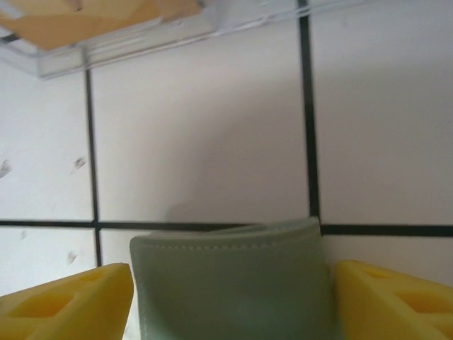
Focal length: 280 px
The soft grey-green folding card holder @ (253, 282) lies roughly 0.3 inches from the fingertips.
